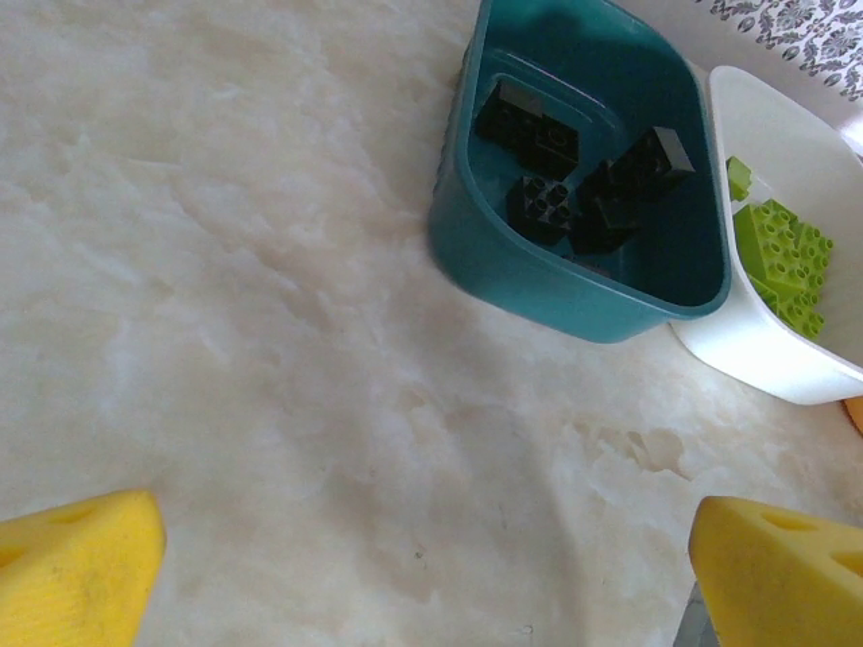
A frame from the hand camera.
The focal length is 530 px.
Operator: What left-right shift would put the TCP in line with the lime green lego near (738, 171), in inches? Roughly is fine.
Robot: Right 9 in.
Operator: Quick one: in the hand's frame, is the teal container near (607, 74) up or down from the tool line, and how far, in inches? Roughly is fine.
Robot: Up 3 in.
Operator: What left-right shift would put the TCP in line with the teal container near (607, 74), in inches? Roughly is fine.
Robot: Right 5 in.
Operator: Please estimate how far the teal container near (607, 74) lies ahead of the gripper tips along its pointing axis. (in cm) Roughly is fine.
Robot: 37 cm.
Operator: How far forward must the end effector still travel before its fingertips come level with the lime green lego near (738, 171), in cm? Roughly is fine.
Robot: 34 cm.
